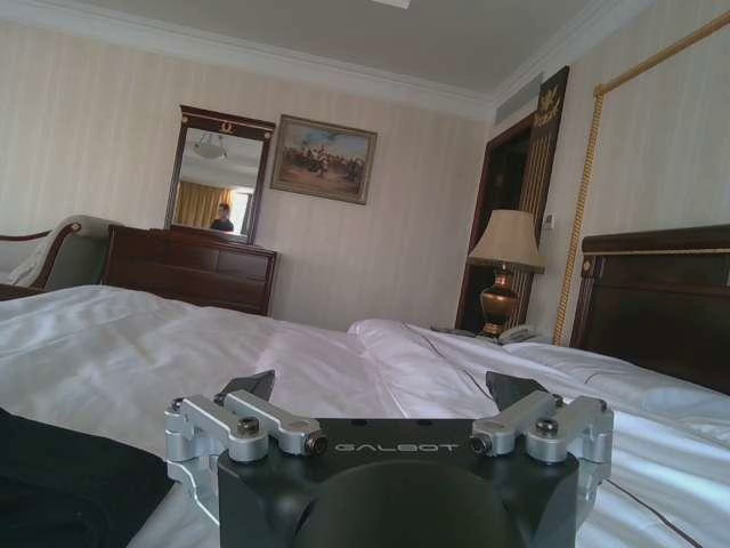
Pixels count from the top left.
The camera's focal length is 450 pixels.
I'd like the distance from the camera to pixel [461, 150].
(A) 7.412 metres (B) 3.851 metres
B
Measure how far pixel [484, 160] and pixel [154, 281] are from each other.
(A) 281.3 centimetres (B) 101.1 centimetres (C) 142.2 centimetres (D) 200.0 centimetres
A
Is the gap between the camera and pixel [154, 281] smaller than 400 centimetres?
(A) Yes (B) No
A
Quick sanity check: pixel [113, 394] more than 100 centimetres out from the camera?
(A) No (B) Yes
A
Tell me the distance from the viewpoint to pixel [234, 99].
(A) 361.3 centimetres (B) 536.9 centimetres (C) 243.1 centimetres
A
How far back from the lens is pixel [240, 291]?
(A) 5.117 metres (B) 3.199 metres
B
